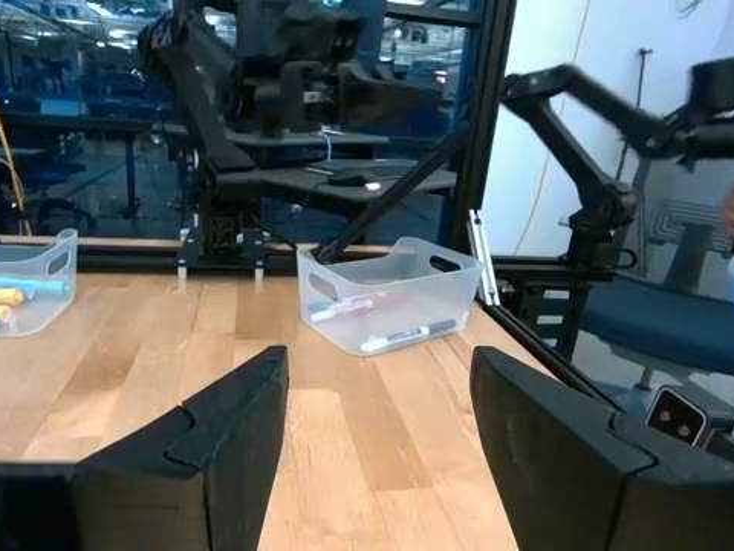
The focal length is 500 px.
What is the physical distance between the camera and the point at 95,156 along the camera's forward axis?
118.38 inches

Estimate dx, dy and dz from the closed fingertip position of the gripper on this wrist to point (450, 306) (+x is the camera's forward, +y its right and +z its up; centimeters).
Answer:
(47.2, 9.2, -1.6)

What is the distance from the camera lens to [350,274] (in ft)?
2.161

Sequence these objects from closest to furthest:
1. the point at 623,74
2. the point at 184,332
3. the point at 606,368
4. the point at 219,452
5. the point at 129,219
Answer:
the point at 219,452 → the point at 184,332 → the point at 606,368 → the point at 623,74 → the point at 129,219

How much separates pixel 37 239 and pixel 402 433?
2.244ft

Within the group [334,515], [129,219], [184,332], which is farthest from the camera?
[129,219]

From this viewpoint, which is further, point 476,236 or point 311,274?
point 476,236

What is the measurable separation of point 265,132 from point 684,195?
1.839 m

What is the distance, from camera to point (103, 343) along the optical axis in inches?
19.33

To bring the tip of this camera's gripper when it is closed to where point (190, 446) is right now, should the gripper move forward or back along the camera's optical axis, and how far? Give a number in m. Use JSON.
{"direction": "back", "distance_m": 0.049}

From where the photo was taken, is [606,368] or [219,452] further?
[606,368]

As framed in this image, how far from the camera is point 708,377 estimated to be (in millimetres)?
1440

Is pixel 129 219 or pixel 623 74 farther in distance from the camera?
pixel 129 219

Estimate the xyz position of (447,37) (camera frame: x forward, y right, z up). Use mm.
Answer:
(3250, 516, 1544)

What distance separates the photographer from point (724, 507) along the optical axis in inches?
1.84

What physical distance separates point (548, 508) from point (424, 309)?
47.8 cm

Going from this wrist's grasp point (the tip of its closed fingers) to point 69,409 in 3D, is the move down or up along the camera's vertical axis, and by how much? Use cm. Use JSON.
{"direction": "down", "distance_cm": 8.8}

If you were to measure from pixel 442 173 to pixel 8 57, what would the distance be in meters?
3.166

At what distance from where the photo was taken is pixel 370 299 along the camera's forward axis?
1.620 feet

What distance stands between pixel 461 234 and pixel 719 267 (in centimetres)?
155.7

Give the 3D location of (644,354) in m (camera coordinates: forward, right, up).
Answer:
(1.559, 0.849, -0.242)

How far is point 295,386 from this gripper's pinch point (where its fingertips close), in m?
0.363

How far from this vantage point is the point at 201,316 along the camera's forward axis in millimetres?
576

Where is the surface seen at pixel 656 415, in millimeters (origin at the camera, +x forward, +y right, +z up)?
(415, 236, -114)

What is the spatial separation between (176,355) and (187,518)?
18.48 inches

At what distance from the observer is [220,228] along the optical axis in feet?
2.299

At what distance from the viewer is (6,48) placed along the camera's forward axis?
2747 mm
